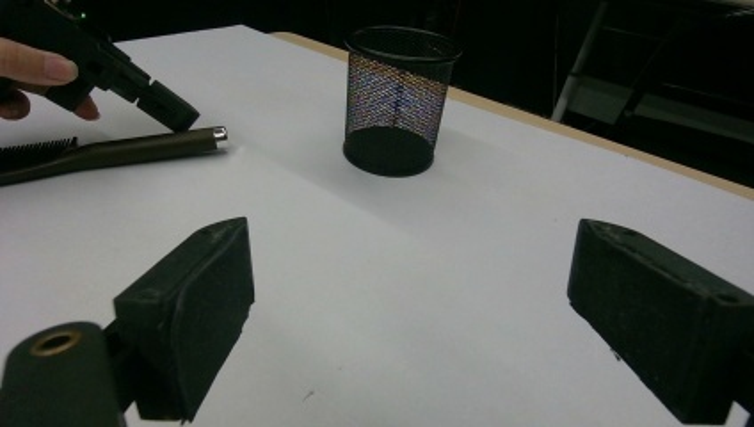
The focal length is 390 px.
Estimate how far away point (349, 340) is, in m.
0.199
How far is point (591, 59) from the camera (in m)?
1.477
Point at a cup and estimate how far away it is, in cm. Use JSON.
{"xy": [401, 57], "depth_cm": 26.2}
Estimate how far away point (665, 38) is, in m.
1.474
